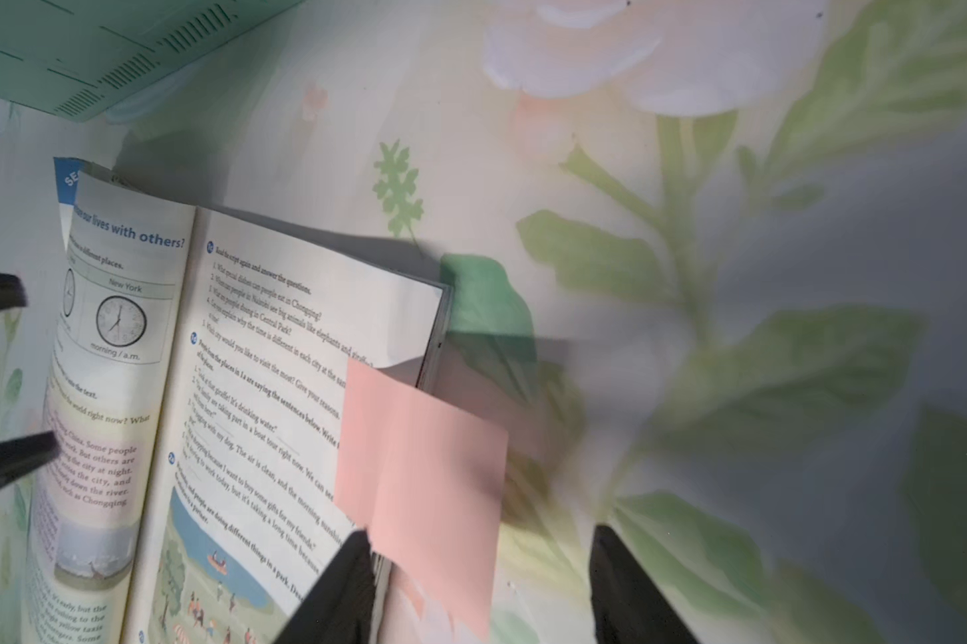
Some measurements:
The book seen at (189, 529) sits 7.5 inches from the gripper's fingertips.
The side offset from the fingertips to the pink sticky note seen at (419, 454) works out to 0.5 inches left.
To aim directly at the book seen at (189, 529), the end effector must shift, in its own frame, down.
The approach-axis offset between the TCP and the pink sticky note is 1.3 inches.
